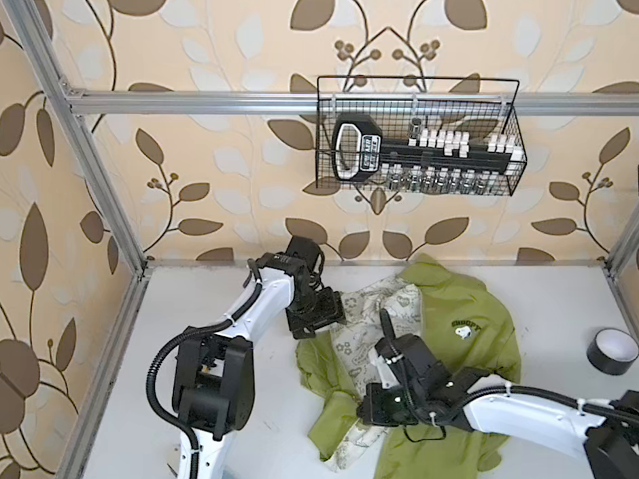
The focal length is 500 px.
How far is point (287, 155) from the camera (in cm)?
102.7
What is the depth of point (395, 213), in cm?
115.1
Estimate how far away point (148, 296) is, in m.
1.18
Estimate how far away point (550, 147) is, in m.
1.02
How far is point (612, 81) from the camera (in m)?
0.92
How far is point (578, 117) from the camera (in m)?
0.98
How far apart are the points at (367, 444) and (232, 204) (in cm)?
60.9
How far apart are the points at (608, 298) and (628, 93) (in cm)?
45.6
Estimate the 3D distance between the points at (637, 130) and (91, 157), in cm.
110.0
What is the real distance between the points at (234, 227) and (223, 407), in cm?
64.9
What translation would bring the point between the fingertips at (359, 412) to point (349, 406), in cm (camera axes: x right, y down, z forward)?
-1.8, -1.1, -0.2
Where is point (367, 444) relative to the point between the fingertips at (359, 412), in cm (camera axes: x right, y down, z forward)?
1.6, 6.4, 2.4
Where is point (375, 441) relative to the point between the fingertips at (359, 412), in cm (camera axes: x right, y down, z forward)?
3.1, 6.1, 3.5
